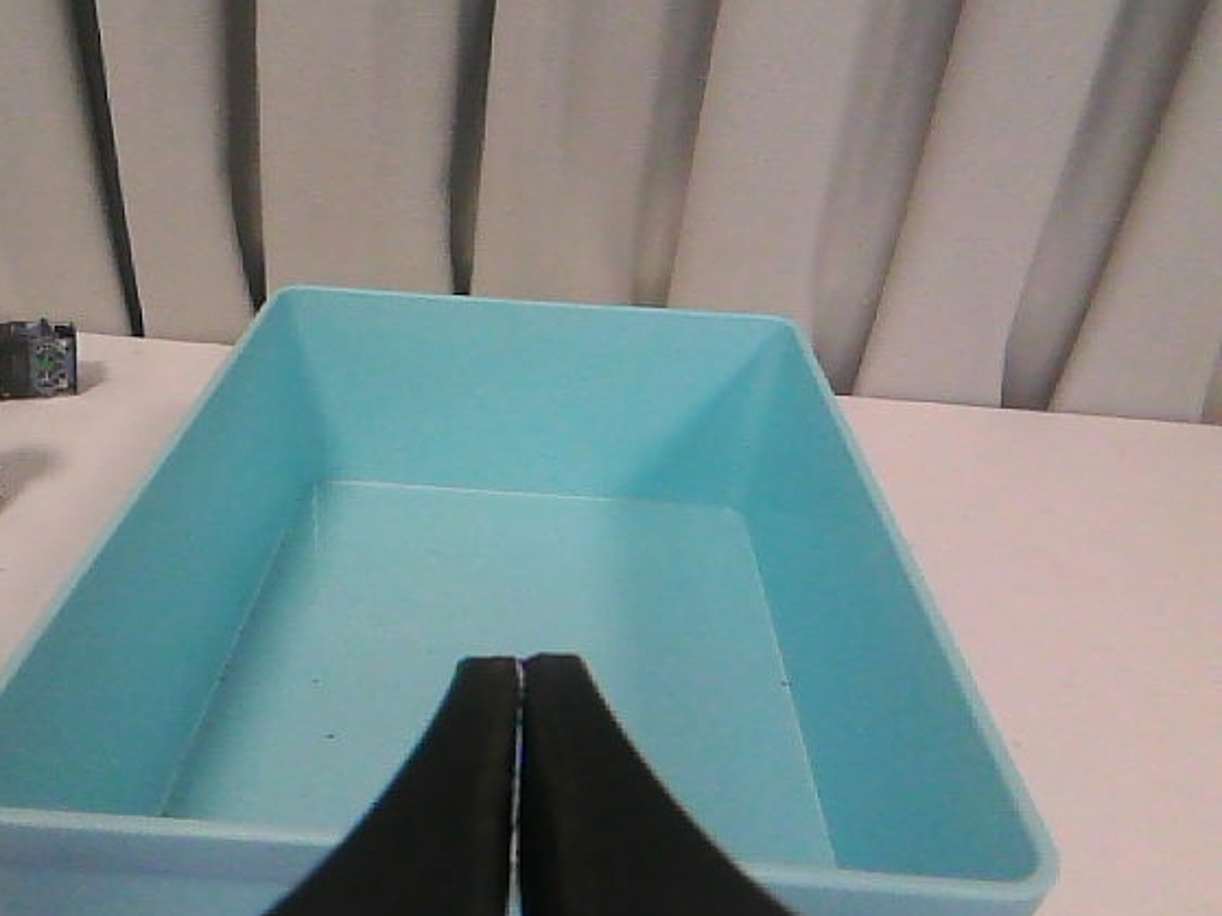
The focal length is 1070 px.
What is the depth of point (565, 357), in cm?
49.4
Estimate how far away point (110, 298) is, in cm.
67.4
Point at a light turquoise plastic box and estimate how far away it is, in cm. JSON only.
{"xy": [414, 484], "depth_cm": 52.8}
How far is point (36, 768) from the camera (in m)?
0.264
